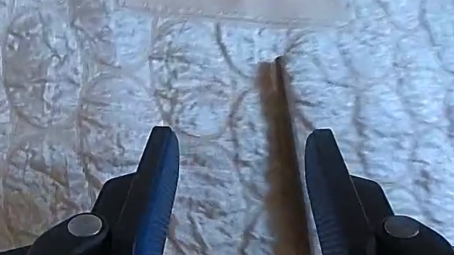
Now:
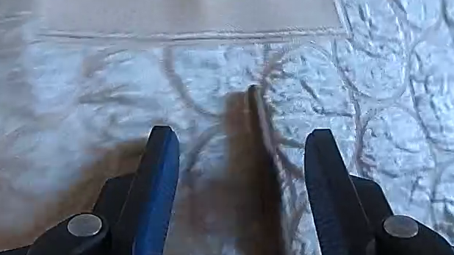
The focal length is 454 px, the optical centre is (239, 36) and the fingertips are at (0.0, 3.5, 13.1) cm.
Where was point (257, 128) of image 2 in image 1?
[281, 89]
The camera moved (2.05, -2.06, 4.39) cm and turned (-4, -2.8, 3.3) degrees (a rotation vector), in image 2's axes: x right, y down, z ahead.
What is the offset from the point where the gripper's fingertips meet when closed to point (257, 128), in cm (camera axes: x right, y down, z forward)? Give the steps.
Match in image 1: (281, 89)
Lens distortion: small
Without the rotation = (281, 89) rotated by (4, 2.8, -3.3) degrees = (305, 54)
Disparity in y = 54 - 128 = -74 px
Pixels from centre = 54 - 36 = 18 px
Depth = (focal length * move down - pixels from centre * move ahead) / disparity = (454 * (-2.06) - 18 * 4.39) / (-74) = (-935.24 - 79.02) / (-74) = -1014.26 / (-74) = 13.7 cm
Right of the camera = (x - centre x) * depth / focal length = (257 - 239) * 13.7 / 454 = 0.5 cm
Down from the camera = (y - centre y) * depth / focal length = (128 - 36) * 13.7 / 454 = 2.8 cm
From the fingertips = (right, down, depth) - fingertips = (0.5, 2.8, 13.7) - (0.0, 3.5, 13.1) = (0.5, -0.7, 0.6) cm
Between the fingers? maybe
